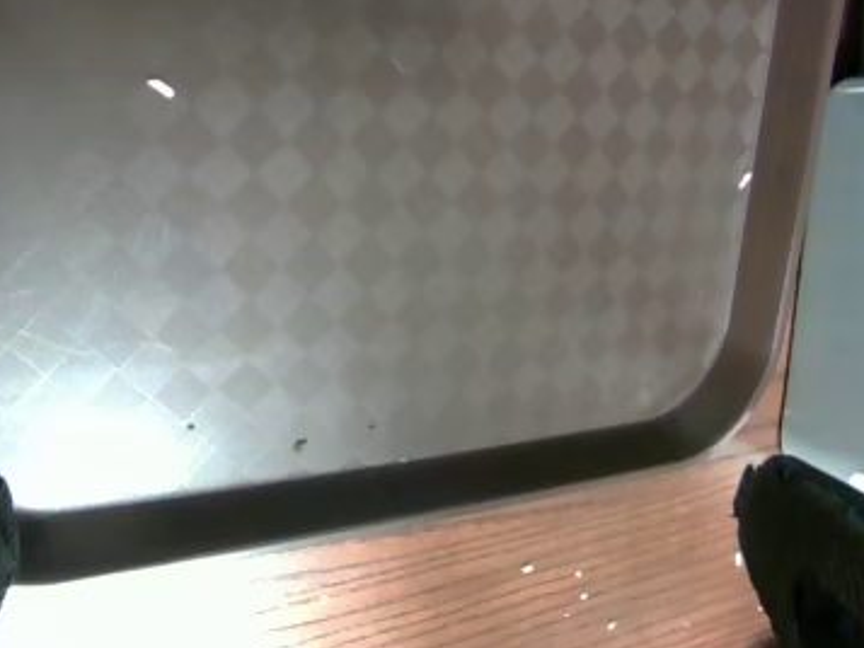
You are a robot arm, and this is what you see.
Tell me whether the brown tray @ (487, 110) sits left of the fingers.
no
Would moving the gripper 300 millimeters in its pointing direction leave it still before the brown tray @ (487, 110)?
no
